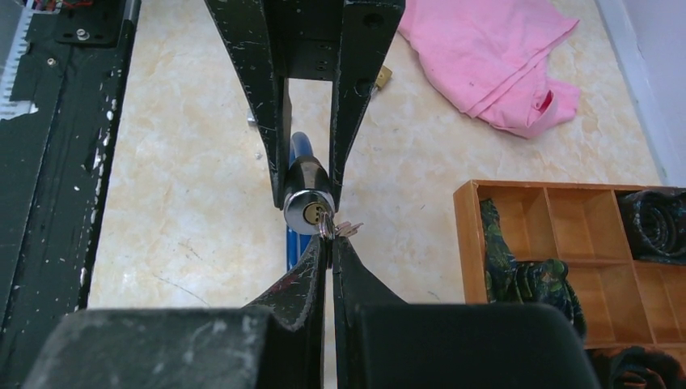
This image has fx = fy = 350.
### Pick the nearer of the wooden tray and the cylinder.
The cylinder.

### The cylinder width?
0.022 m.

### What's the as-the-crow-flies distance from the wooden tray at <586, 243> to the cylinder at <308, 200>?
0.414 m.

